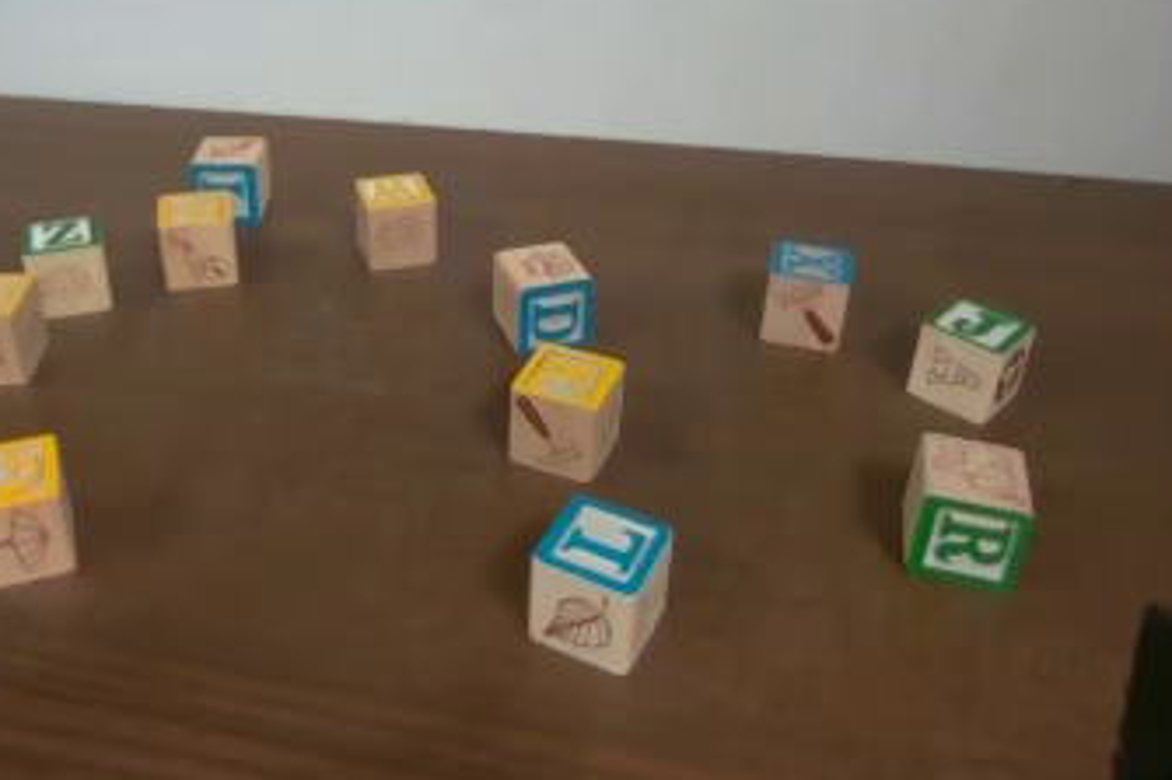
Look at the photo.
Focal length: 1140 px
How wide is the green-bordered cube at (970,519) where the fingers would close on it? Looks like 35 mm.
